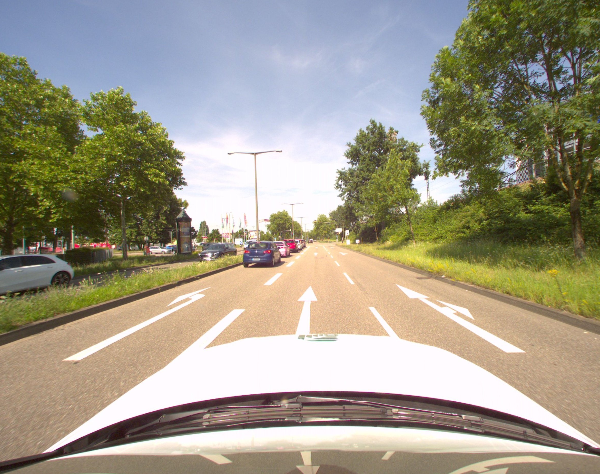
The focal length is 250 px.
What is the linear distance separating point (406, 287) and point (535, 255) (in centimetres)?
547

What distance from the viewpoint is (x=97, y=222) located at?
82.9 ft

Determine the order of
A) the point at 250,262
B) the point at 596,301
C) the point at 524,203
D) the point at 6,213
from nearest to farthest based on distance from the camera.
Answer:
the point at 596,301 → the point at 250,262 → the point at 524,203 → the point at 6,213

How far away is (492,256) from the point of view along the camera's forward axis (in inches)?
436

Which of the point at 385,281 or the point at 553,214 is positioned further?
the point at 553,214

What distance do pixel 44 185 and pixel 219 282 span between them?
14.4 metres

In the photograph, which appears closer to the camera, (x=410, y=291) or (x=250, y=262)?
(x=410, y=291)

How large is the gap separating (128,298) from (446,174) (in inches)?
427

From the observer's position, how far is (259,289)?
302 inches

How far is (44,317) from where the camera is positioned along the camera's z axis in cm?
481

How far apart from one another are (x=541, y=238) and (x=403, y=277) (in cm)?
711

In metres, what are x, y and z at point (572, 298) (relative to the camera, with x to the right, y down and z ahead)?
(4.99, 1.12, 4.23)

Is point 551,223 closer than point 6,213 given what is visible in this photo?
Yes

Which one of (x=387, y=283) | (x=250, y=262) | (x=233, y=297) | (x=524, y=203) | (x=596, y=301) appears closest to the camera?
(x=596, y=301)

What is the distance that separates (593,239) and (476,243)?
4.74m

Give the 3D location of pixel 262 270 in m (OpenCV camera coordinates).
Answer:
(-1.85, 1.66, 12.60)

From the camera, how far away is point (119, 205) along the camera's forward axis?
20.0 metres

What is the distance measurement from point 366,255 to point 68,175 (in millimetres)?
21653

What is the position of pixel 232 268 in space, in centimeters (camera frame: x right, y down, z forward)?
(-358, 169, 1355)

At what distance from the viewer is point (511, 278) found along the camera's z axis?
6.21 m

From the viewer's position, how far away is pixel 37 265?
9758 millimetres

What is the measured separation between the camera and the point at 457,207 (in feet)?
87.5

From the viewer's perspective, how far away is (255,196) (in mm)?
24352
